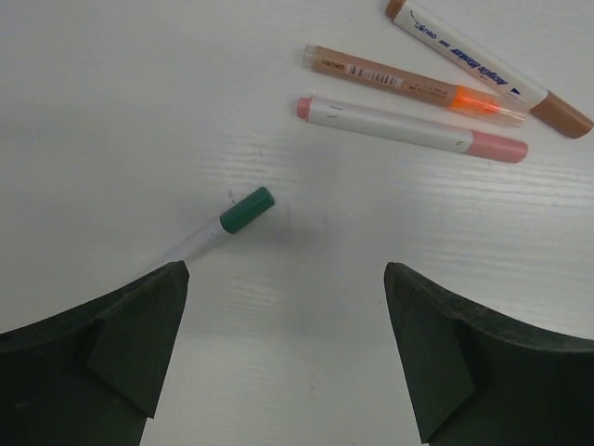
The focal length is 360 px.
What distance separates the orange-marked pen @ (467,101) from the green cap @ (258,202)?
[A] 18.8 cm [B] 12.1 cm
[B]
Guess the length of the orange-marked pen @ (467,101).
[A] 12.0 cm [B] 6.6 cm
[A]
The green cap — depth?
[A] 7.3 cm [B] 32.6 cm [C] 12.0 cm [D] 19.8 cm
[D]
